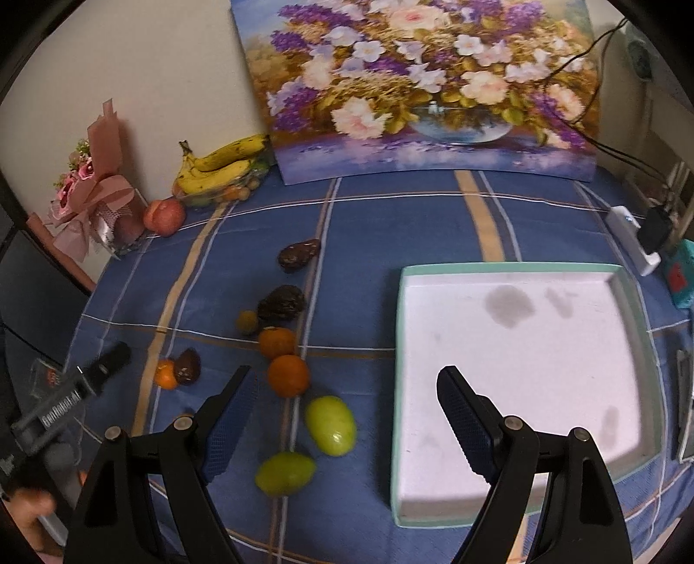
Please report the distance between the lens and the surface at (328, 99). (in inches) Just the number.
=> 13
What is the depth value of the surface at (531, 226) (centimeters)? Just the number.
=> 28
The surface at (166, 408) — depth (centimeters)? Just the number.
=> 25
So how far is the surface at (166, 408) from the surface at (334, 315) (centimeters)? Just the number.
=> 24
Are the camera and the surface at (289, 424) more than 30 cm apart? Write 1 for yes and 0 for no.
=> 0
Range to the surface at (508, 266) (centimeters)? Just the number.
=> 23
